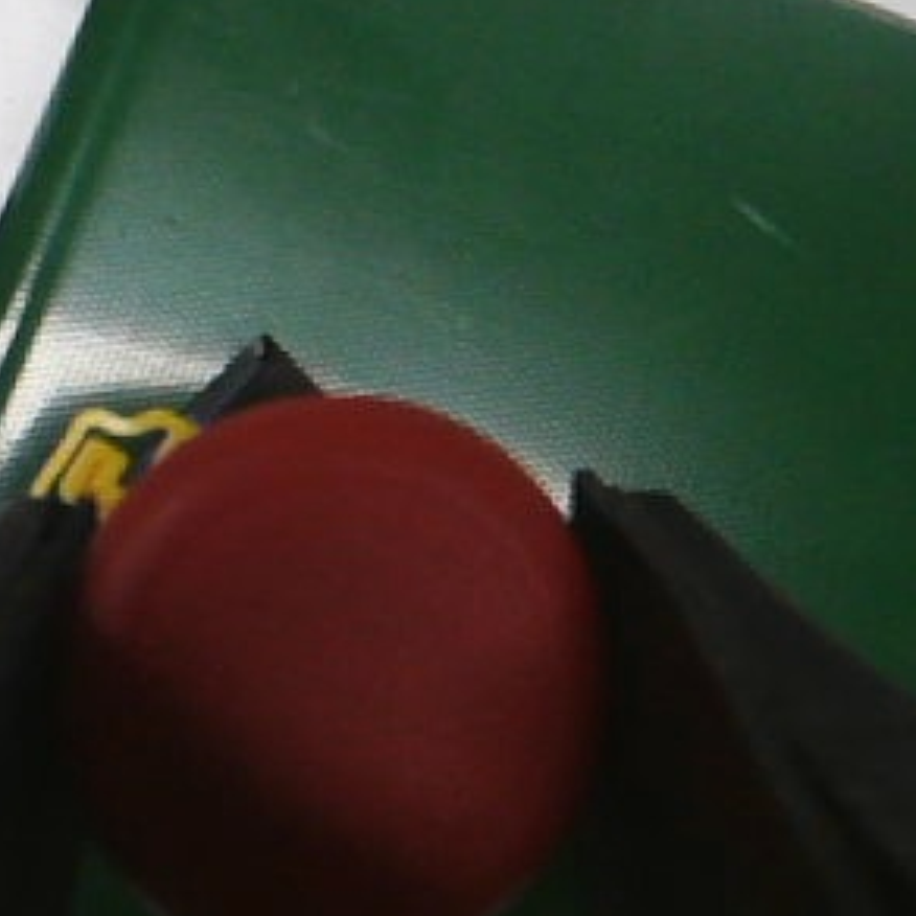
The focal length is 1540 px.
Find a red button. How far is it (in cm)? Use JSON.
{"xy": [334, 704], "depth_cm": 10.5}
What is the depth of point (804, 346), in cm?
18.9
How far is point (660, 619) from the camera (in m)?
0.10
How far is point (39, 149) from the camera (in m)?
0.19
